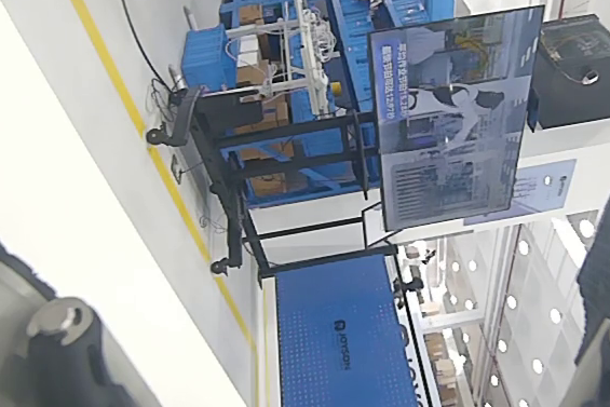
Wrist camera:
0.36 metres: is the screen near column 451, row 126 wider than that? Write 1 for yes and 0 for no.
1
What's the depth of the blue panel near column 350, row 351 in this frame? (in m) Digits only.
3.74
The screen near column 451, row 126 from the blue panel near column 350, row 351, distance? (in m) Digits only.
1.87
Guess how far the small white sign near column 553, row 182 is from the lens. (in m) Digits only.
3.96
